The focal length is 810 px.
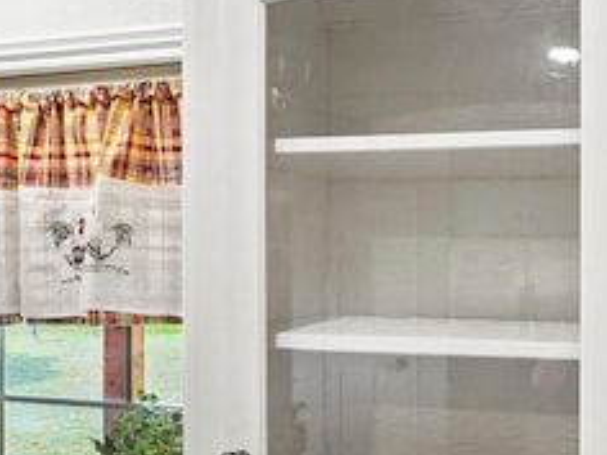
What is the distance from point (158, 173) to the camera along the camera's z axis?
5.00ft

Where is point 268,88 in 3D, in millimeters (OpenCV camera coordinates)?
(-34, -166, 1009)

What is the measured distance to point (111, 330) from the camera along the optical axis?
171 cm

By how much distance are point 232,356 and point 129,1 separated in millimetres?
820

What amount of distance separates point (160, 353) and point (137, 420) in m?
0.27

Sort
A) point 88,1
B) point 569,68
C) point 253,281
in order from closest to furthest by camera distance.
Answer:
point 569,68, point 253,281, point 88,1

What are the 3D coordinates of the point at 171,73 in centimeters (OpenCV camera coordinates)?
(-22, -28, 157)

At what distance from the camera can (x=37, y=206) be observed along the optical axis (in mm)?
1637

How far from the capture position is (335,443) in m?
1.00

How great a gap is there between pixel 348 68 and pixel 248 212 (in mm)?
211

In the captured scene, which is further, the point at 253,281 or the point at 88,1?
the point at 88,1

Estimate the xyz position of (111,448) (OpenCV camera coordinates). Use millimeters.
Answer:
(-281, 344, 1350)

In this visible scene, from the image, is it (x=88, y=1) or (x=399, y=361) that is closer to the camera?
(x=399, y=361)

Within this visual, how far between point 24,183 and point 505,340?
1077 millimetres

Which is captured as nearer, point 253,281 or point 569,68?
point 569,68

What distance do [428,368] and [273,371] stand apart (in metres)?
0.19

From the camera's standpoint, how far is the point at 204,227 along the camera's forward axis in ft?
3.39

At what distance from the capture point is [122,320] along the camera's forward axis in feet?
5.04

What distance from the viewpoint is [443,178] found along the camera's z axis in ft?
3.11

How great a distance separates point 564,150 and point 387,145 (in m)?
0.23

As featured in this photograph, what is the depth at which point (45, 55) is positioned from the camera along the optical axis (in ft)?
5.39

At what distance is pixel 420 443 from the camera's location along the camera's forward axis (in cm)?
95

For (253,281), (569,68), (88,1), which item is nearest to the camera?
(569,68)
